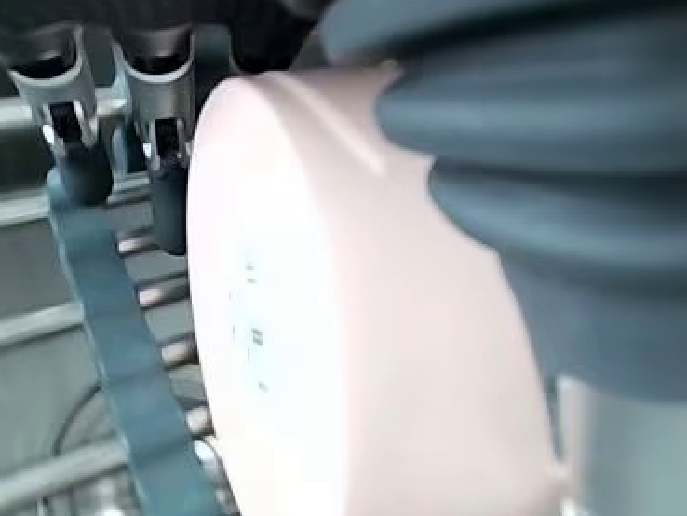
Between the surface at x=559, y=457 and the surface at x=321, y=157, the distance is 52 mm.
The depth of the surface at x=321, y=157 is 85 mm.
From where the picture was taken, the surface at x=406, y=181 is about 85 mm away.
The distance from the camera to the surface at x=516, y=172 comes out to 66 mm.
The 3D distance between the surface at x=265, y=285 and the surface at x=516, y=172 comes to 47 mm.
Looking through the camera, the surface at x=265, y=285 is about 98 mm away.
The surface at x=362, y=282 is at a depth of 81 mm.
